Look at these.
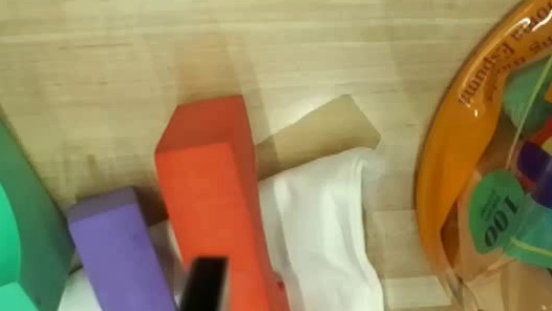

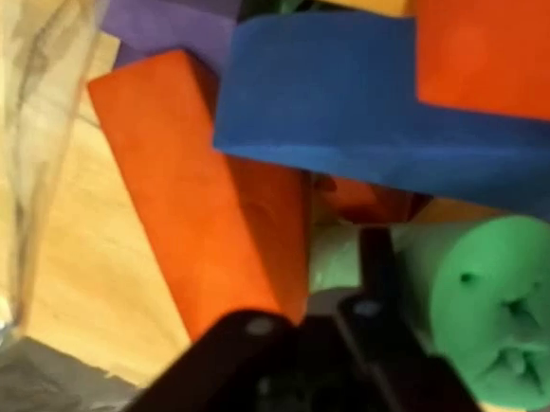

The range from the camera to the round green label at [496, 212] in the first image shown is 37.2cm.
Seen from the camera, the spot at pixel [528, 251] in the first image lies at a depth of 34.6cm.
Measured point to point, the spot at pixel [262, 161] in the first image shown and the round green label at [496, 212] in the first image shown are 13.1cm apart.
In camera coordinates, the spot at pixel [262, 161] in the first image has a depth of 43.0cm.
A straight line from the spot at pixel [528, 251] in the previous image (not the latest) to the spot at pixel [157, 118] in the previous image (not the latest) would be 20.1cm long.
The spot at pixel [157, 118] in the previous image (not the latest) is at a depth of 41.5cm.
